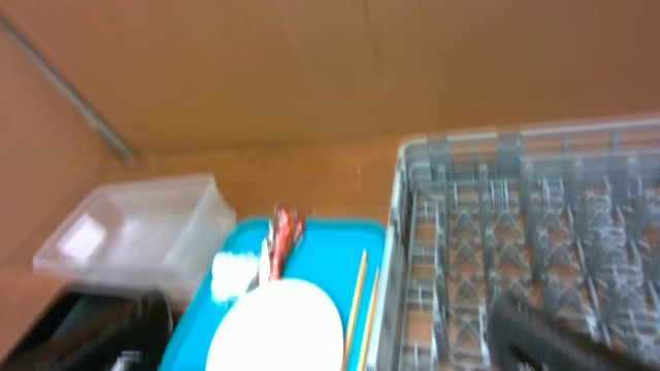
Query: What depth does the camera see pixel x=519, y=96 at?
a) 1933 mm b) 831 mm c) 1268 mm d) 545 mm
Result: d
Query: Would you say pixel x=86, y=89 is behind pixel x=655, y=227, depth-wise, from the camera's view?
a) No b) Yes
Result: b
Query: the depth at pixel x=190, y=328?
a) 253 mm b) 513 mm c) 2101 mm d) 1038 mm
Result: b
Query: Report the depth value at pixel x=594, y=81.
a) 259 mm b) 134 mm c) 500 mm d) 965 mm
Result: c
